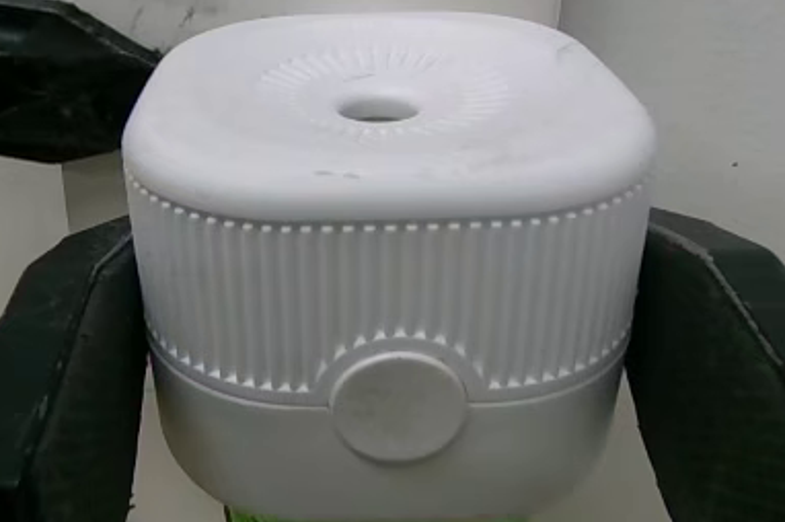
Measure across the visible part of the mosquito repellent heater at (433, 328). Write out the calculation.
Physical span ≈ 5.0 cm
Opposite edges: (146, 328), (631, 328)
Span in the image = 631 − 146 = 485 px
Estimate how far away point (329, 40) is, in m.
0.107
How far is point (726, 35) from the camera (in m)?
0.135
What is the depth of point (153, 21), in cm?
12.3
